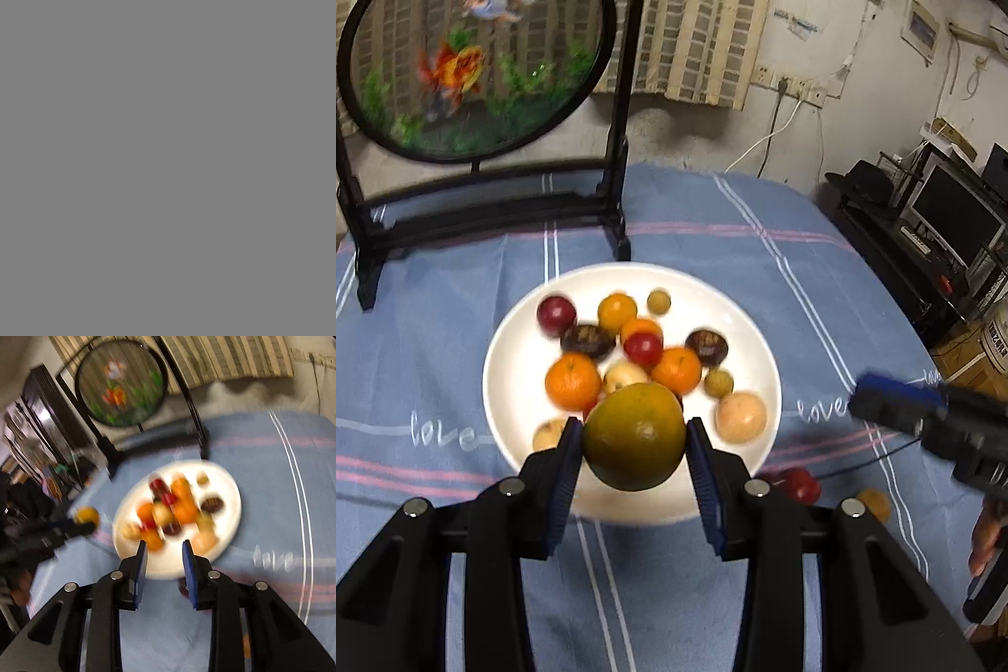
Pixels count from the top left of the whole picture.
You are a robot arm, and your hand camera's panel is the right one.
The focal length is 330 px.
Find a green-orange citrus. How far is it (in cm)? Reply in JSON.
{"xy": [636, 436], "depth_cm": 10.6}
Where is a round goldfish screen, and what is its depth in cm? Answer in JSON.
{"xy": [472, 80], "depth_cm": 22.8}
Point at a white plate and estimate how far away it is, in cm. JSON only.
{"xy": [525, 343], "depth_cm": 28.9}
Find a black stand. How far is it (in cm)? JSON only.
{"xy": [488, 221], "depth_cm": 36.8}
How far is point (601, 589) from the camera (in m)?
0.187
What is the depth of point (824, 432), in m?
0.279
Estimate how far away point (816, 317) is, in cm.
36.9
